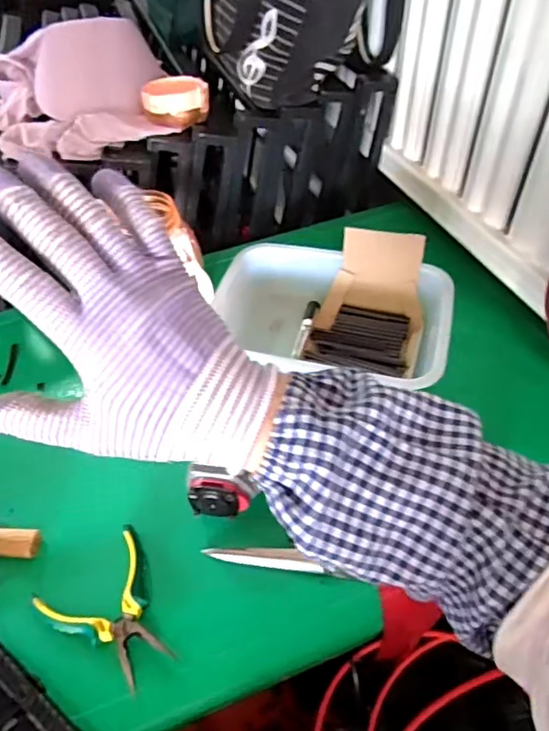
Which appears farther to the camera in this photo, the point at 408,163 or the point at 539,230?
the point at 408,163

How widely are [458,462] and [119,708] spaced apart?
0.369 metres

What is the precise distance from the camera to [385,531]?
29.4 cm

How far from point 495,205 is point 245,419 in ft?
1.855

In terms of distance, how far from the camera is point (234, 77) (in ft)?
2.589

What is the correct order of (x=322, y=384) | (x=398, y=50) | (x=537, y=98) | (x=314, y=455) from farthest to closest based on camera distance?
(x=398, y=50), (x=537, y=98), (x=322, y=384), (x=314, y=455)

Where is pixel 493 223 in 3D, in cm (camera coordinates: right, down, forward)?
(28.1, -18.3, 72.0)

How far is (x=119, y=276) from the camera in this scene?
0.277 m

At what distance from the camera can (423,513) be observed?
0.290 metres

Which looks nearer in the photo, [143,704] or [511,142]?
[143,704]

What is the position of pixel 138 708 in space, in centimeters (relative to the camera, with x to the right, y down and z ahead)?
(-11.3, 28.5, 46.6)

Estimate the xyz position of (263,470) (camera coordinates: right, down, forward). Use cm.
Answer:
(-0.6, 5.4, 28.8)

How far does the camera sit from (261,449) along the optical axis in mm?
287

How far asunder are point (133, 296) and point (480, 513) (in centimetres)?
20.6

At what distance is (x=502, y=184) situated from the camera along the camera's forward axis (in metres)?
0.687

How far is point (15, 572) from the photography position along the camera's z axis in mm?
546

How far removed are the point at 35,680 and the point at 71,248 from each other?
397 mm

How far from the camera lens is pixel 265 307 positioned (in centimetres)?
76.5

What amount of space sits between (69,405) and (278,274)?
51.9cm

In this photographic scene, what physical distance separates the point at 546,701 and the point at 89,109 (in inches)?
31.69

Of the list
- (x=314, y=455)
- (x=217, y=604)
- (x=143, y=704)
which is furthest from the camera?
(x=217, y=604)

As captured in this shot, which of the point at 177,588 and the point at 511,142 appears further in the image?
the point at 511,142

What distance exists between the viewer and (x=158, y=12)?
0.948m
